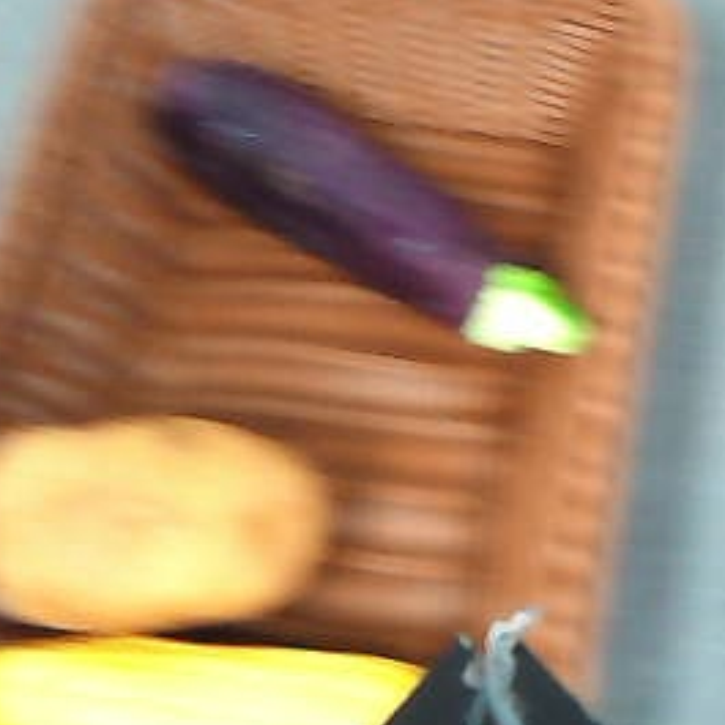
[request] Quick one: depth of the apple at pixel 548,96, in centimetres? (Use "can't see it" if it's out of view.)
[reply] can't see it
[request] Where in the image can you see the tuber? (Use "can't see it" if it's out of view.)
[reply] 140,521
[request] Work out how far the basket at pixel 75,302 is from the camera's viewpoint. (in centimetres)
(Use "can't see it" if it's out of view.)
[reply] I'd say 38.0 centimeters.
[request] At which pixel can you see the golden oval fruit, and how far away, in centimetres? (Use "can't see it" if it's out of view.)
[reply] can't see it
[request] How much is the width of the purple eggplant at pixel 332,190, in centimetres? (Use "can't see it" if it's out of view.)
[reply] Looks like 3.9 centimeters.
